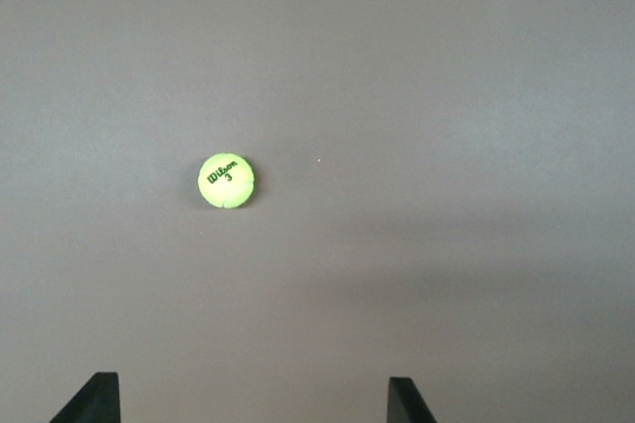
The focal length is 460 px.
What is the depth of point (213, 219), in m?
0.613
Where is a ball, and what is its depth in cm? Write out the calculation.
Pixel: (225, 178)
Opposite edges: (198, 180), (253, 180)
Span in the image = 253 - 198 = 55 px
Actual span ≈ 6.7 cm
Distance from the camera = focal length × actual span / span in the image = 460 × 6.7 / 55 = 56.0 cm
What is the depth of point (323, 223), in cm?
61.6
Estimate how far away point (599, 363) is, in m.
0.642
